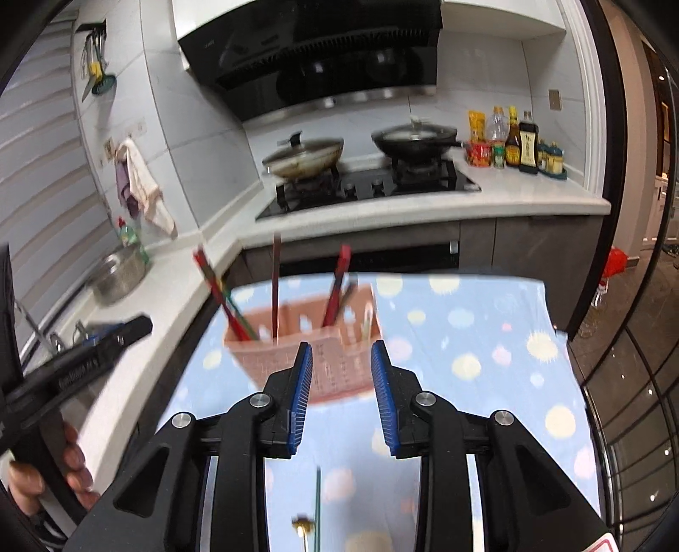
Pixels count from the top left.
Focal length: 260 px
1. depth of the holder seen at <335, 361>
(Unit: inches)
It's roughly 11.9 in from the lens.
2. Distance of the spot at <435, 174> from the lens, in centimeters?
It's about 83.6 cm away.
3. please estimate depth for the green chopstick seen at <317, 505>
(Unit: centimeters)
It's about 23.3 cm away.
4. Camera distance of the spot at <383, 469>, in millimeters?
260 mm or so.
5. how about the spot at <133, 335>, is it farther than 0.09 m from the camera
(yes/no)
yes
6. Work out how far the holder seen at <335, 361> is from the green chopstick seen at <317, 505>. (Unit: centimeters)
Just about 19.0 cm.
